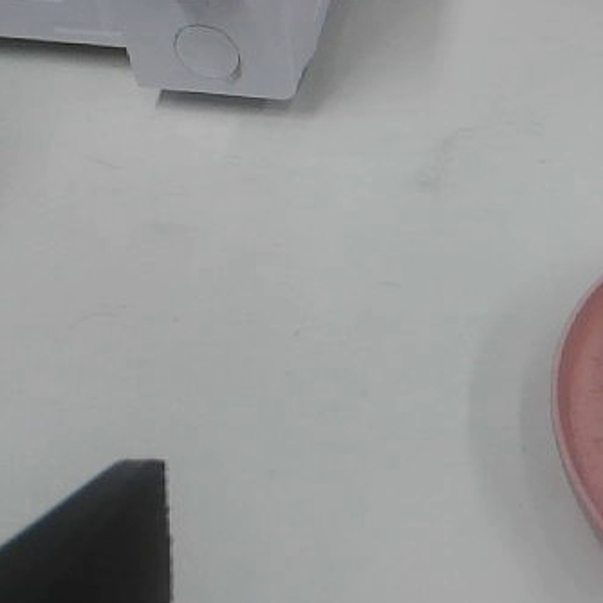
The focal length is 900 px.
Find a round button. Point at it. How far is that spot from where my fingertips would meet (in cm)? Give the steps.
Where the fingertips would meet: at (431, 523), depth: about 12.0 cm
Round button: at (206, 53), depth: about 50.6 cm
Forward = object depth - fingertip depth = 50.6 - 12.0 = 38.6 cm
Right of the fingertips: about -12.5 cm
Down from the fingertips: about -16.3 cm
Straight-line distance = sqrt(forward^2 + right^2 + down^2) = sqrt(38.6^2 + (-12.5)^2 + (-16.3)^2) = 43.7 cm
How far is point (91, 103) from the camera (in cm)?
54.6
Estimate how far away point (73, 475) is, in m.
0.39
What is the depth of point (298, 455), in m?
0.40
